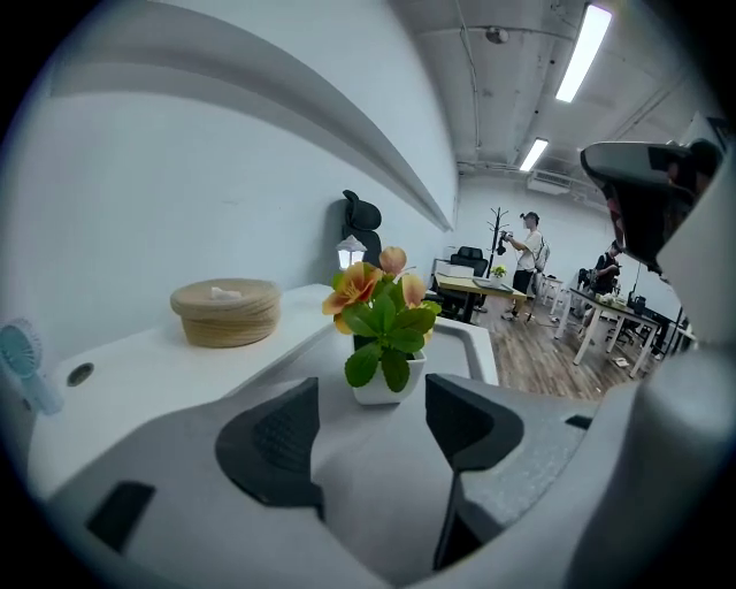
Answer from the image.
[request] What's the camera's distance to the pot seen at (375,395)?
[reply] 0.160 m, roughly.
[request] Point (482,198) and the pot seen at (375,395): distance?
[reply] Straight line: 5.486 m.
[request] Depth of point (293,153) from the viewer?
[reply] It's about 0.505 m away.
[request] What's the depth of point (328,359) in this frame?
[reply] The camera is 0.245 m from point (328,359).
[request] Distance of point (373,410) from the lens?
[reply] Close to 0.166 m.
[request] Point (439,270) to point (293,153), how far?
[reply] 1.387 m or so.
